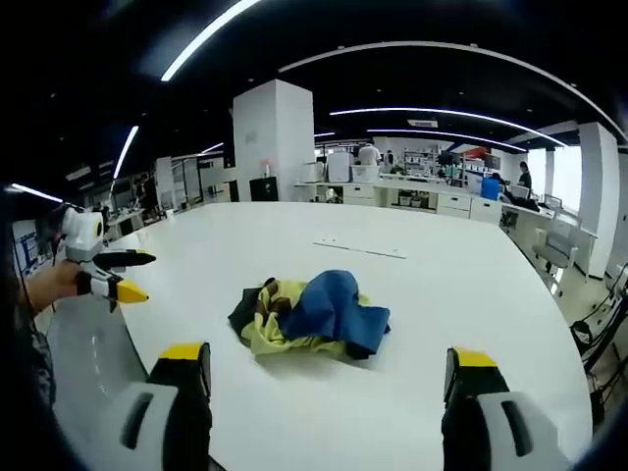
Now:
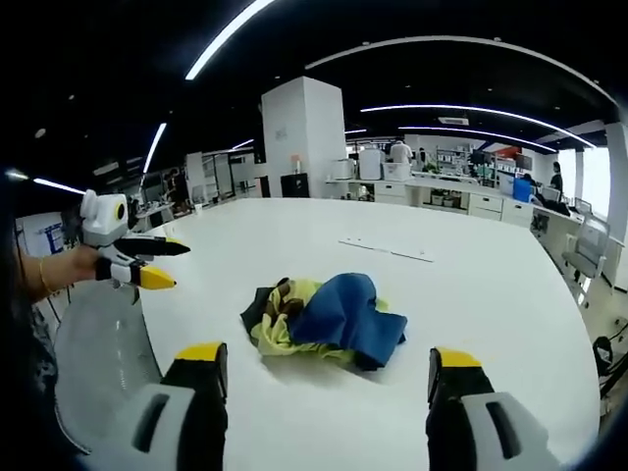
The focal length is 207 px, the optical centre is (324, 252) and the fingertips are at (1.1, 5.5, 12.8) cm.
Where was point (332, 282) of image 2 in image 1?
[318, 279]
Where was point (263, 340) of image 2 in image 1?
[256, 338]
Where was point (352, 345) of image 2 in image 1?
[343, 337]
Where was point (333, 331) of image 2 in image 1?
[324, 325]
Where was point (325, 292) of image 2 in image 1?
[313, 289]
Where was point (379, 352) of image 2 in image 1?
[368, 342]
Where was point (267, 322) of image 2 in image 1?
[259, 320]
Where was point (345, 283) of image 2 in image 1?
[331, 279]
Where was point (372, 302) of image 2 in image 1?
[355, 297]
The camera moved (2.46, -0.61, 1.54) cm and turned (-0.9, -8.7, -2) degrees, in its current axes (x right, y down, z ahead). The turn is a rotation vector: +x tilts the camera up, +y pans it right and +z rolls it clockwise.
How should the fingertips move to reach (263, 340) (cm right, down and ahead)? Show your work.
Same point in image 1: (256, 338)
Lens distortion: small
With the camera's turn undone = (256, 338) rotated by (0.9, 8.7, 2) degrees = (287, 329)
Shift in x = 287 − 263 = 24 px
Pixels from centre = 287 − 324 = -37 px
Depth = (focal length × move right − pixels from centre × move ahead) / shift = (207 × 2.46 − (-37) × 1.54) / 24 = (509.22 − (-56.98)) / 24 = 566.2 / 24 = 23.6 cm
Right of the camera ≈ -7.7 cm
Down from the camera ≈ 11.1 cm
From the fingertips = (right, down, depth) − fingertips = (-7.7, 11.1, 23.6) − (1.1, 5.5, 12.8) = (-8.8, 5.6, 10.8) cm
Between the fingers? no
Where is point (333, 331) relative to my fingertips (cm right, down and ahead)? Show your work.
Same point in image 1: (324, 325)
Lens distortion: small
With the camera's turn undone = (324, 325) rotated by (0.9, 8.7, 2) degrees = (353, 323)
Shift in x = 353 − 333 = 20 px
Pixels from centre = 353 − 324 = 29 px
Depth = (focal length × move right − pixels from centre × move ahead) / shift = (207 × 2.46 − 29 × 1.54) / 20 = (509.22 − 44.66) / 20 = 464.56 / 20 = 23.2 cm
Right of the camera ≈ 1.1 cm
Down from the camera ≈ 9.4 cm
From the fingertips = (right, down, depth) − fingertips = (1.1, 9.4, 23.2) − (1.1, 5.5, 12.8) = (0.0, 3.9, 10.4) cm
Between the fingers? no
